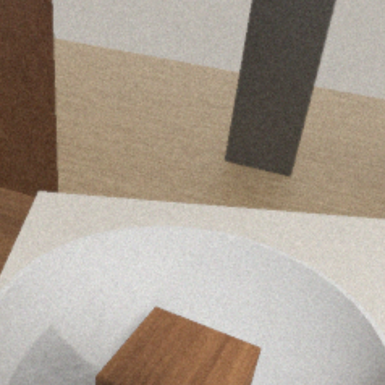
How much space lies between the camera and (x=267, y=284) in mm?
287

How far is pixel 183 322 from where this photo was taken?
233mm

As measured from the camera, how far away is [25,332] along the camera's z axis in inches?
9.29

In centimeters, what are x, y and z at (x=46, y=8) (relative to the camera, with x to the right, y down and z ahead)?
(-42.3, -51.7, 152.7)

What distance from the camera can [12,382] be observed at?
8.36 inches

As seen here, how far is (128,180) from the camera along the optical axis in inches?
102.52

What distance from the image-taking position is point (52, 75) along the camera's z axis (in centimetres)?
162.9

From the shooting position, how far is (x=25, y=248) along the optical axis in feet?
1.24

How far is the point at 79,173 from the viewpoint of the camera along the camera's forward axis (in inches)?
102.63

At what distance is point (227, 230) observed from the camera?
1.438ft
